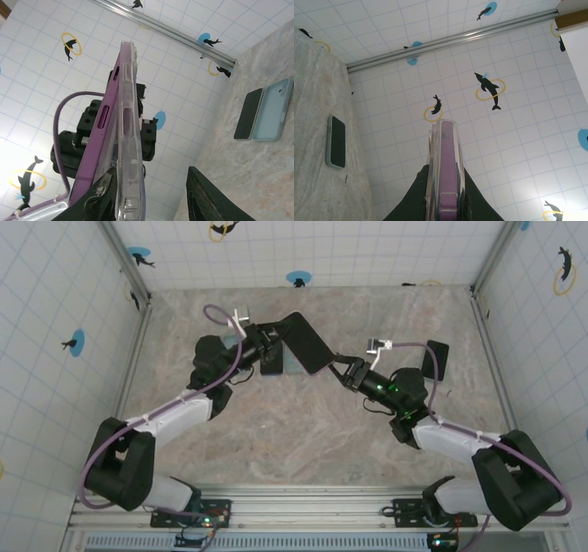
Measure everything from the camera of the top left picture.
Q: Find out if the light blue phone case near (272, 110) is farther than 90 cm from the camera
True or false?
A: False
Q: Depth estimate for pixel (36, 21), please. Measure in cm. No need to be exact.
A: Roughly 75 cm.
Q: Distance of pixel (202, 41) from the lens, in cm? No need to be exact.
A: That's 79 cm.
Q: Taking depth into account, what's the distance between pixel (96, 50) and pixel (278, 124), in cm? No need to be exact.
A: It comes to 69 cm.
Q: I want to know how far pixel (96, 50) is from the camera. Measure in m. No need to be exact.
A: Roughly 0.77 m from the viewpoint.
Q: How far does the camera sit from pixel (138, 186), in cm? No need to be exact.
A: 9 cm from the camera.
